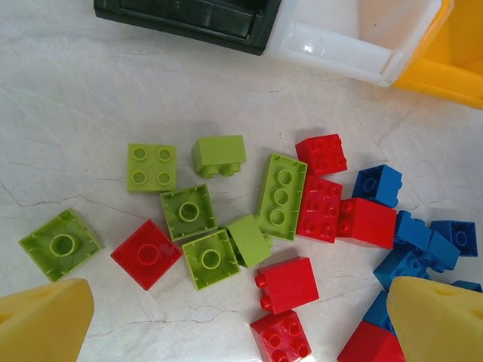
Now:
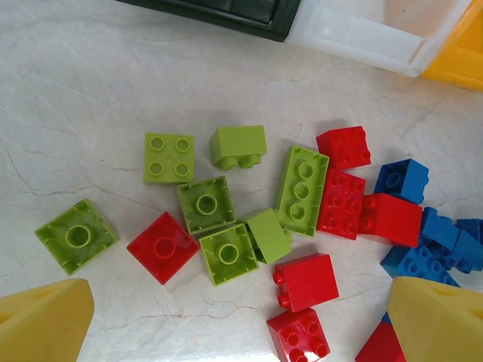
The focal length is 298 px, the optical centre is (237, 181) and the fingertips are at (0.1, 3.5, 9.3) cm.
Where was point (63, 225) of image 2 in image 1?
[48, 234]
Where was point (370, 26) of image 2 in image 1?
[343, 39]
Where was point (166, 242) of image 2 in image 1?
[149, 249]
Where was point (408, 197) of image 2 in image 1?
[383, 201]
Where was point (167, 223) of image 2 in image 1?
[150, 230]
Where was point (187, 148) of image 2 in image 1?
[169, 158]
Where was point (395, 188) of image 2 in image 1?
[371, 193]
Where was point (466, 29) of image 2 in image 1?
[431, 42]
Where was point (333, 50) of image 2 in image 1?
[309, 62]
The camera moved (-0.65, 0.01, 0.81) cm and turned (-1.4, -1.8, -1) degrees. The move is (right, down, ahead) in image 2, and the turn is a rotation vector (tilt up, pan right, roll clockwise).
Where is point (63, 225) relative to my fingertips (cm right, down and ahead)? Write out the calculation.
In image 1: (48, 234)
Lens distortion: small
Corrected for the turn = (48, 234) rotated by (1.4, 1.8, 1) degrees = (61, 222)
Shift in y = 222 - 225 = -3 px, too small to triangulate
Depth by eye ≈ 17.0 cm
Right of the camera = (x - centre x) × depth / focal length = (63 - 237) × 17.0 / 298 = -9.9 cm
Down from the camera = (y - centre y) × depth / focal length = (225 - 181) × 17.0 / 298 = 2.5 cm
From the fingertips = (right, down, depth) - fingertips = (-9.9, 2.5, 17.0) - (0.1, 3.5, 9.3) = (-10.0, -1.0, 7.7) cm
If I closed now, would that point be between the fingertips? no
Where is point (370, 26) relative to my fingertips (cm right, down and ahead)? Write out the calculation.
In image 1: (343, 39)
Lens distortion: small, but the shift is too small to rely on once the turn is undone
Depth by eye ≈ 21.7 cm
Right of the camera ≈ 9.9 cm
Down from the camera ≈ -11.5 cm
From the fingertips = (right, down, depth) - fingertips = (9.9, -11.5, 21.7) - (0.1, 3.5, 9.3) = (9.8, -15.0, 12.4) cm
If I closed now, would that point be between the fingertips? no
